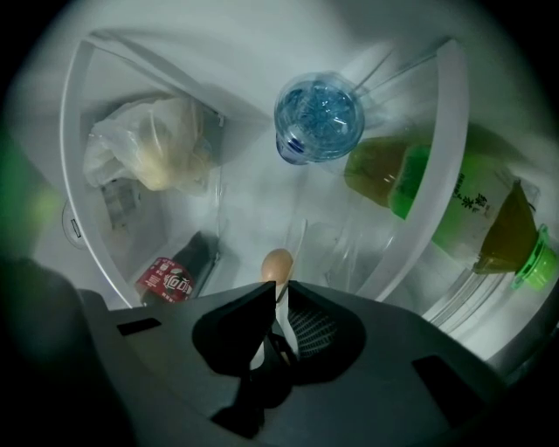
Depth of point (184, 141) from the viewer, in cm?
14.3 centimetres
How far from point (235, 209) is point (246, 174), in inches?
3.9 inches
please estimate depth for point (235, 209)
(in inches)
13.4 inches
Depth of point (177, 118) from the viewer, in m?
0.115 metres
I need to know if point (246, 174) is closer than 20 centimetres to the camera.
No
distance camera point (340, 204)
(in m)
0.325 metres
